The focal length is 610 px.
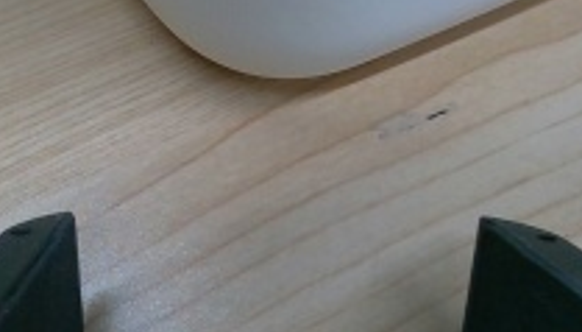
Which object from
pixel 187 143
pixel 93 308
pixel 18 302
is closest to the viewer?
pixel 18 302

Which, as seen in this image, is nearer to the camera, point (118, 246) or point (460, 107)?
point (118, 246)

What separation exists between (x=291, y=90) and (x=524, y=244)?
0.067m

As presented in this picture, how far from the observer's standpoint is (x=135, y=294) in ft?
0.345

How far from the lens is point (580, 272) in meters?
0.078

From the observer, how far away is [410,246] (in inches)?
4.63

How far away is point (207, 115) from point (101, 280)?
43 millimetres

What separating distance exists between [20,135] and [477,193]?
0.094m

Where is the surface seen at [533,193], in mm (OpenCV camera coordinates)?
(48, 6, 128)

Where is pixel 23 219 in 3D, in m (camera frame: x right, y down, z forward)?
(-0.052, 0.010, 0.111)

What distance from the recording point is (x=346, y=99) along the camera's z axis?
137 mm

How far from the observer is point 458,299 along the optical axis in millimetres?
113

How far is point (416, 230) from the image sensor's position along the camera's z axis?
120 millimetres

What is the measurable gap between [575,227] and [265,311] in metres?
0.063

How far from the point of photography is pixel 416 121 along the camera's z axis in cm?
13.5

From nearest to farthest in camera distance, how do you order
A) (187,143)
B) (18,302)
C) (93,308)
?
(18,302), (93,308), (187,143)

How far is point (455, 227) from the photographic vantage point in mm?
121

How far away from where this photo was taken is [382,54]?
13.1 centimetres

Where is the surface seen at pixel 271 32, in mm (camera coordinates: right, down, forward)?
(-4, -25, 117)

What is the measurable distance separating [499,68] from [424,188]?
4.0 cm

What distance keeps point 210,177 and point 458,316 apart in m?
0.053

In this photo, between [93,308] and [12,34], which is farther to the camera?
[12,34]

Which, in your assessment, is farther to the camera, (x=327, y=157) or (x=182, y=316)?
(x=327, y=157)
